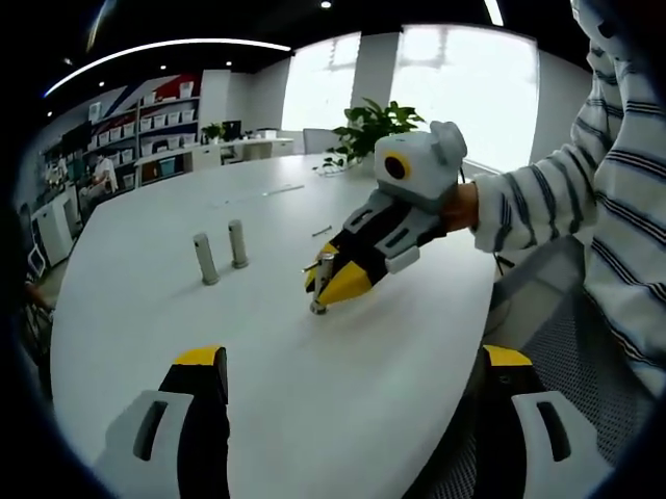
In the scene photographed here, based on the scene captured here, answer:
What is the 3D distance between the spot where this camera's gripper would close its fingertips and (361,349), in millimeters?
95

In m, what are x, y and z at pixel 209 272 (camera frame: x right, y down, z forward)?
(-0.175, 0.024, 0.237)

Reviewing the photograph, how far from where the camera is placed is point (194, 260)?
0.911 ft

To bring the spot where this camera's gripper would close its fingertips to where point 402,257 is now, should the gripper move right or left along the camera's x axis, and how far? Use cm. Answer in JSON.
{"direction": "right", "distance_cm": 4.2}

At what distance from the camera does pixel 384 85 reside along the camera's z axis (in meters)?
2.17

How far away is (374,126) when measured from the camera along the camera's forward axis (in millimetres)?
814

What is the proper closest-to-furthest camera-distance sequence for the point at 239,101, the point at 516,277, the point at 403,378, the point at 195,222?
the point at 403,378, the point at 516,277, the point at 195,222, the point at 239,101

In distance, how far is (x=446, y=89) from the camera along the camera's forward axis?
1.80m

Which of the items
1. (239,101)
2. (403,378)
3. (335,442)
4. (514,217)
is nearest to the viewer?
(335,442)

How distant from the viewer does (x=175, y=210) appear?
0.42 meters

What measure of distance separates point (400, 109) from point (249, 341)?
0.94 metres

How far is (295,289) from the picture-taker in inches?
10.43

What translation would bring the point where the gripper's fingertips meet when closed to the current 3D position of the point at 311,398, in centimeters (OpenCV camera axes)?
(-3.4, 6.1, 3.7)

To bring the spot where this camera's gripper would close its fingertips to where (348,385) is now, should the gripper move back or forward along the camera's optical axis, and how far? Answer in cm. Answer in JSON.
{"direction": "forward", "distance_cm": 5.3}

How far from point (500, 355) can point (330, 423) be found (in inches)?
5.26

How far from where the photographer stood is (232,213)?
0.43 m

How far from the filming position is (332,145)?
5.566ft

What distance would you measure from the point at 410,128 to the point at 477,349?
894 millimetres

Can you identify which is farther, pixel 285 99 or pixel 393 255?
pixel 285 99

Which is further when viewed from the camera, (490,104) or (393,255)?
(490,104)

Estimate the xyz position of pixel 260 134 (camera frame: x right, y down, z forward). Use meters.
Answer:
(-1.521, -2.070, 3.187)

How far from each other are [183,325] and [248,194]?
44.7 centimetres

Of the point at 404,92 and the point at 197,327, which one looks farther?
the point at 404,92

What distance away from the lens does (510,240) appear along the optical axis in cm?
21.8

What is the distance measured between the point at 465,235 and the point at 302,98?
13.242 feet

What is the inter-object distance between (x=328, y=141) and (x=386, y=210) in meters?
1.71

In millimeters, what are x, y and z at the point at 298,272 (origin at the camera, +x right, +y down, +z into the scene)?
(-68, 25, 293)
